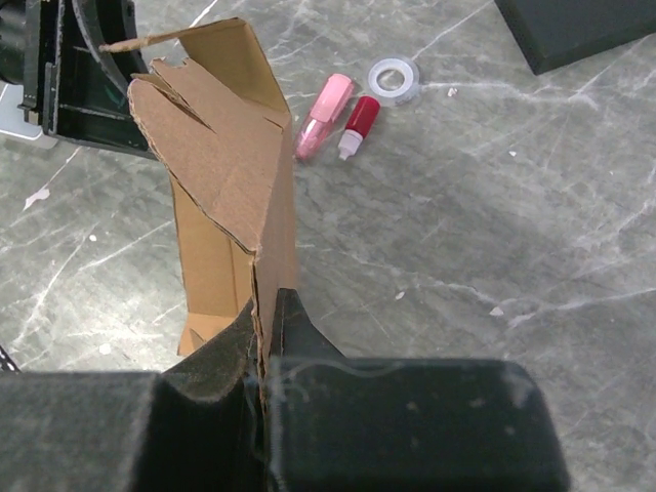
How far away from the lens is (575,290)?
0.356m

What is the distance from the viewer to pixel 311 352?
0.293 feet

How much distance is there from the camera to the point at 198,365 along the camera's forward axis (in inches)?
3.19

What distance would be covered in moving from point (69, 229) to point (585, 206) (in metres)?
0.462

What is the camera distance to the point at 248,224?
115 millimetres

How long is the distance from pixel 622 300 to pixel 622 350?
0.120ft

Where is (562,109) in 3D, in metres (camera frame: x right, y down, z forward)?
(0.197, -0.116, 0.389)

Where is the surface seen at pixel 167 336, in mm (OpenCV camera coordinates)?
(-141, 80, 381)

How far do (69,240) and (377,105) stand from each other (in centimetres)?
31.8

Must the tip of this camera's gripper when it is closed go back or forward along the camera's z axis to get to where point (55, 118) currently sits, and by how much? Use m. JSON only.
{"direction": "forward", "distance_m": 0.139}

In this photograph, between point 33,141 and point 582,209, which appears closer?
point 582,209

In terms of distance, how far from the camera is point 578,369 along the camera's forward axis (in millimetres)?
343

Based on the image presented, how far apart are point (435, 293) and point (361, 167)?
0.412 ft

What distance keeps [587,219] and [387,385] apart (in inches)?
15.36

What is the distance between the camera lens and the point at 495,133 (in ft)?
1.281

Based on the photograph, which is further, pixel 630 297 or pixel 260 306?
pixel 630 297

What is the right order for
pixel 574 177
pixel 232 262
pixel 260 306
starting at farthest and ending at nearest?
pixel 574 177 → pixel 232 262 → pixel 260 306

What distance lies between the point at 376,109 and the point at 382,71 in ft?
0.154

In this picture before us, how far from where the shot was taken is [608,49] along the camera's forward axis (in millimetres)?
393

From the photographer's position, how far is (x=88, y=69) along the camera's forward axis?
28.7cm

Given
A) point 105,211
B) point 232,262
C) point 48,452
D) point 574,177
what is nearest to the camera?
point 48,452

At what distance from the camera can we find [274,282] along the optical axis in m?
0.129

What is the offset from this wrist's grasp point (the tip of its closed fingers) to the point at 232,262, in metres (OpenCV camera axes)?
(-0.051, -0.006, 0.161)

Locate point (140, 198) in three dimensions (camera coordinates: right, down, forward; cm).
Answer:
(-18.0, -4.6, 41.4)

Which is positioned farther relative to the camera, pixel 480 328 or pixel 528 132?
pixel 528 132

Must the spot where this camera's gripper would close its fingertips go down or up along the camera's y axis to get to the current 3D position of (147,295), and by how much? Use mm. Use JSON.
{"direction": "down", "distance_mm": 27}

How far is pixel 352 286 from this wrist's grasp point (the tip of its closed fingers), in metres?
0.229
